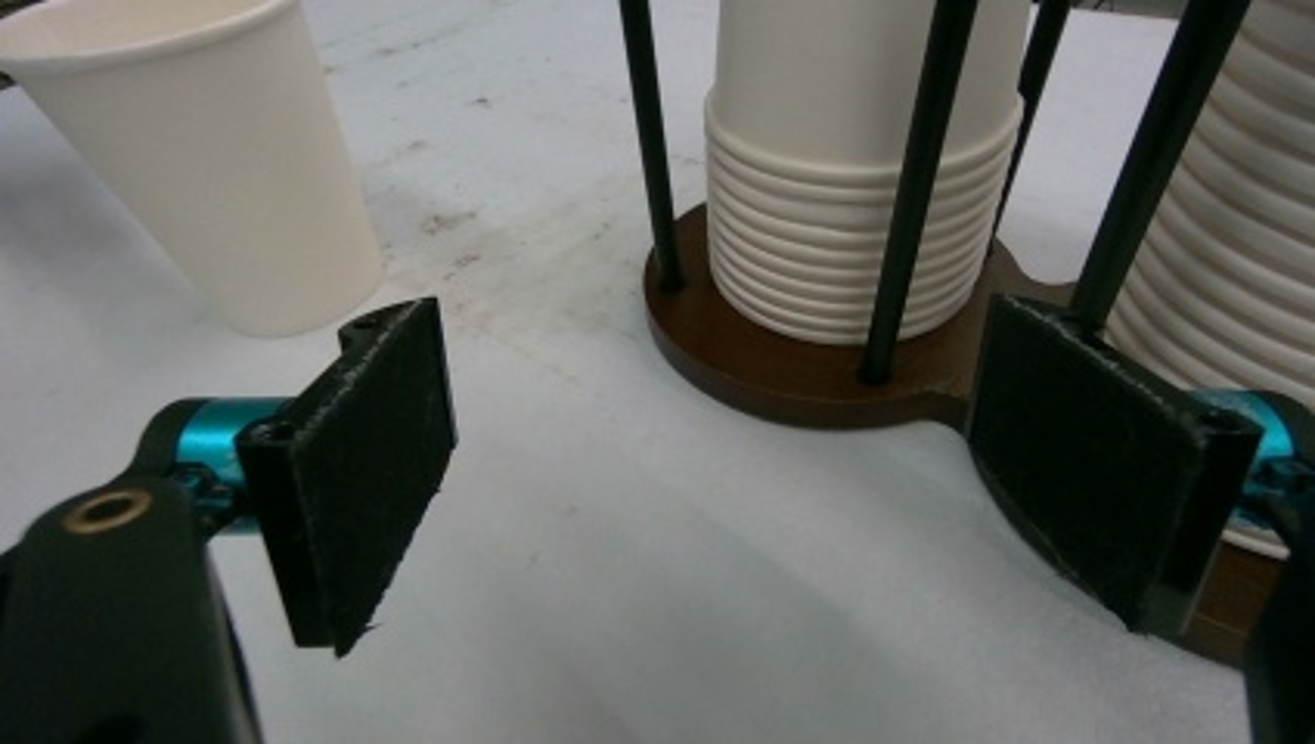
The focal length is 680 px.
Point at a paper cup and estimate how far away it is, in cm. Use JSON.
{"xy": [175, 85], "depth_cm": 15.9}
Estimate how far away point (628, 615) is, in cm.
13.8
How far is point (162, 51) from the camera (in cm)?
15.3
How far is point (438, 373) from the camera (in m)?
0.107
